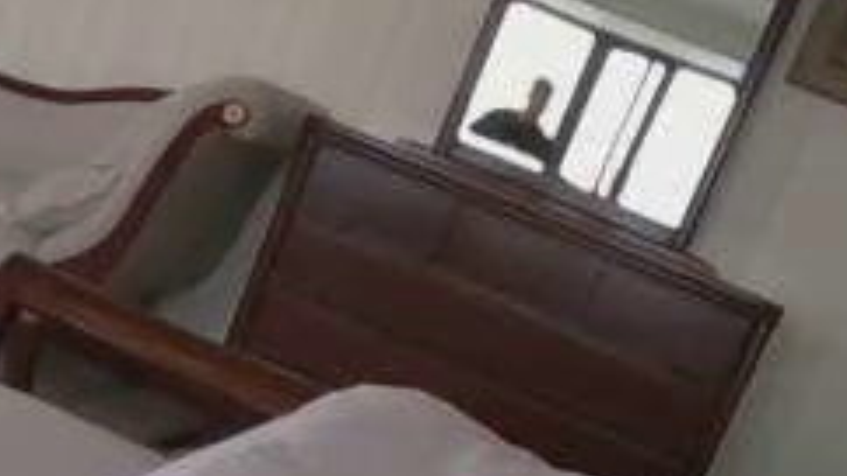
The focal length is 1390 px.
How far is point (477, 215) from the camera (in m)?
3.060
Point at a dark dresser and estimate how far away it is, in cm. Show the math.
Location: (425, 274)
Endpoints: (272, 229), (735, 399)
Size in the image = √((735 − 272)² + (399 − 229)²) = 493 px
Real size ≈ 109.9 cm
Depth = focal length × real size / size in the image = 1390 × 109.9 / 493 = 309.9 cm
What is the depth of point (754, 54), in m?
3.298
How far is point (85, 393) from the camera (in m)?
3.387
